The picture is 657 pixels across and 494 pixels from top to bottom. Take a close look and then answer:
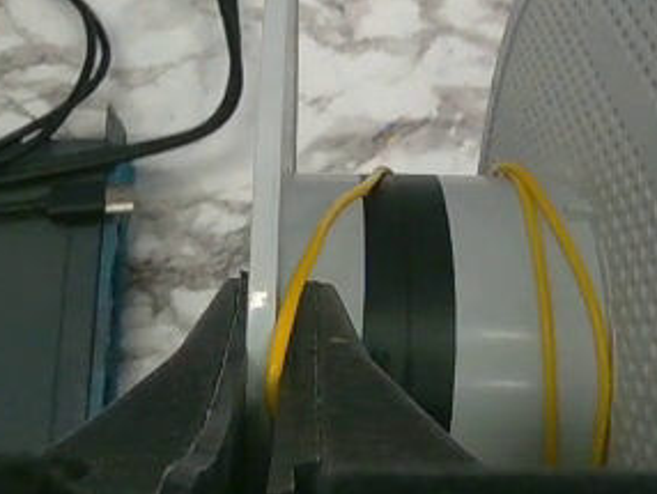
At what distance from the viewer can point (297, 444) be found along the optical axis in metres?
0.083

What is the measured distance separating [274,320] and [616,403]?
0.082 metres

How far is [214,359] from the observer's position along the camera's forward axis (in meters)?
0.108

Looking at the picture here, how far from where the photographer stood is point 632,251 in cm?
16.1

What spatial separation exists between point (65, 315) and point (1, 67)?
0.166 metres

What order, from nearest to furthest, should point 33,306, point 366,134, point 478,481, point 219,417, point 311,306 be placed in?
point 478,481 → point 219,417 → point 311,306 → point 33,306 → point 366,134

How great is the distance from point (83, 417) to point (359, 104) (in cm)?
22.1

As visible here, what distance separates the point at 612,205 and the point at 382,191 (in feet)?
0.149

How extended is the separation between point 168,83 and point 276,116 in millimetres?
397

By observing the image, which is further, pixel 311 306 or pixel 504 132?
pixel 504 132

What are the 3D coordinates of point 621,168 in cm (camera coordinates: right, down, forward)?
(5.4, -1.5, 16.6)

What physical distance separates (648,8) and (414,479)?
5.46 inches

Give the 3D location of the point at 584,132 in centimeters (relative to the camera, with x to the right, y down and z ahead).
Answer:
(5.2, -2.4, 18.3)

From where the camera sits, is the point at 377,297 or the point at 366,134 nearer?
the point at 377,297

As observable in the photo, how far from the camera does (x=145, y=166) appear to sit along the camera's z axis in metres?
0.494

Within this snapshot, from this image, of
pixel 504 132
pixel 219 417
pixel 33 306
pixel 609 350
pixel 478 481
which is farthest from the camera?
pixel 33 306

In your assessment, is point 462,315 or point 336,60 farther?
point 336,60

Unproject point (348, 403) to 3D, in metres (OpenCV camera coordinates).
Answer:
(0.002, 0.016, 0.094)

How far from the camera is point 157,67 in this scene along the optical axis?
507 mm

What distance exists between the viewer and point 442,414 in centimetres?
17.1

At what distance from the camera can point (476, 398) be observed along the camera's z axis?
171mm

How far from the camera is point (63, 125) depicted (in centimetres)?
46.8

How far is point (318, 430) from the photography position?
0.086 metres
